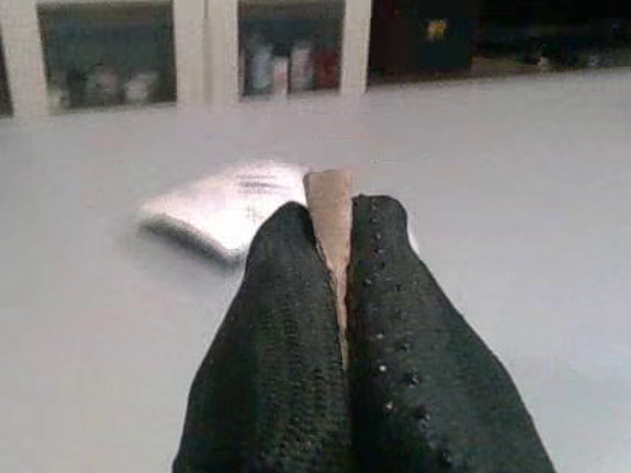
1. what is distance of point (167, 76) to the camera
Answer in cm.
114.4 centimeters
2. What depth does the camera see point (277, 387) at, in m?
0.062 meters
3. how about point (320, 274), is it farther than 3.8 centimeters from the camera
Yes
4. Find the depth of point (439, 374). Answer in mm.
64 millimeters
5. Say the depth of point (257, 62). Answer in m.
1.255 meters
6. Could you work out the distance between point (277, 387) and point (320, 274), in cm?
1.9 centimeters
